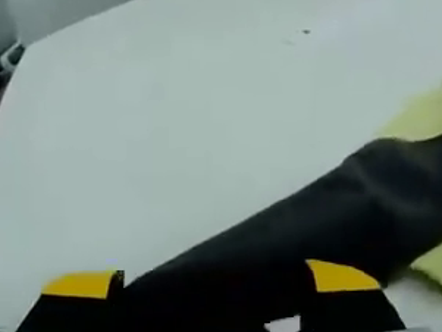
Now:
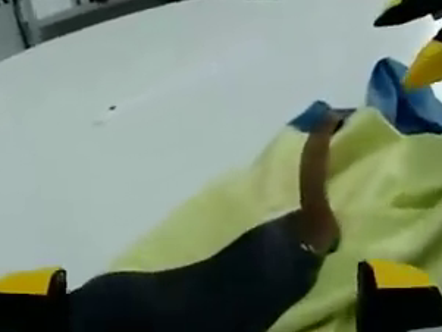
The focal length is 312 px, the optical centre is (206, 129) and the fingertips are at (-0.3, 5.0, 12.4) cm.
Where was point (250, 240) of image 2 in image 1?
out of view
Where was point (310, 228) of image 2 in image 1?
out of view
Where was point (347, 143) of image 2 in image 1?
out of view
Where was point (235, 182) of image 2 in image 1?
[436, 94]
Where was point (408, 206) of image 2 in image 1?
out of view
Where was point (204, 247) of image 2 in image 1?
[437, 128]
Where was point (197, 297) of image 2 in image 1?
[441, 158]
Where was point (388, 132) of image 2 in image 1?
out of view
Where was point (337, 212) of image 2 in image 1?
out of view
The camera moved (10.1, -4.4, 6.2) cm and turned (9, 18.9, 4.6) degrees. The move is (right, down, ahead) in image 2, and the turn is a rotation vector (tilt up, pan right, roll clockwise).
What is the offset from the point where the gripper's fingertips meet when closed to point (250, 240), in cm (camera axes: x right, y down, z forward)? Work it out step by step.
Match in image 1: out of view, so can't triangulate
Depth by eye ≈ 16.1 cm
Right of the camera ≈ 2.4 cm
Down from the camera ≈ 6.0 cm
From the fingertips = (right, down, depth) - fingertips = (2.4, 6.0, 16.1) - (-0.3, 5.0, 12.4) = (2.7, 1.0, 3.7) cm
If I closed now, would that point be between the fingertips? no
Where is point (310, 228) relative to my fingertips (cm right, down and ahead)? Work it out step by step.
Match in image 1: out of view, so can't triangulate
Depth by eye ≈ 16.4 cm
Right of the camera ≈ 5.9 cm
Down from the camera ≈ 5.6 cm
From the fingertips = (right, down, depth) - fingertips = (5.9, 5.6, 16.4) - (-0.3, 5.0, 12.4) = (6.2, 0.6, 4.0) cm
If I closed now, would that point be between the fingertips? no
